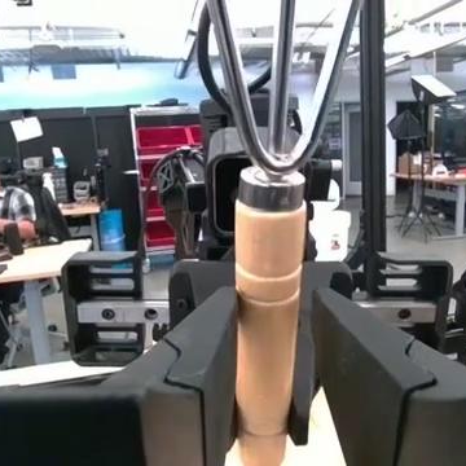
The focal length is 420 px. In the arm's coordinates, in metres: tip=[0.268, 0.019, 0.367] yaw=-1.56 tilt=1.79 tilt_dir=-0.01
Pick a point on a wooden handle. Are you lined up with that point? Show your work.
Wooden handle: pixel (272, 291)
Spot straight below the gripper: (278, 313)
Gap right in the image ≈ -0.002 m
Gap up in the image ≈ -0.005 m (measured in the arm's xy plane; from this camera angle, the point appears above the landing spot)
Image right, in the arm's axes = (cos(yaw), sin(yaw)) = (cos(-1.56), sin(-1.56)) = (0.011, -1.000)
Image up, in the arm's axes = (-sin(yaw), cos(yaw)) = (1.000, 0.011)
Move = gap right * image right + gap up * image up = -0.002 * (0.011, -1.000) + (-0.005) * (1.000, 0.011) = (-0.005, 0.002) m
Goal = tip + move = (0.268, 0.019) + (-0.005, 0.002) = (0.263, 0.021) m
Distance to move = sqrt((-0.005)^2 + 0.002^2) = 0.005 m
Lined up (within 0.02 m)? 0.005 < 0.02, so yes
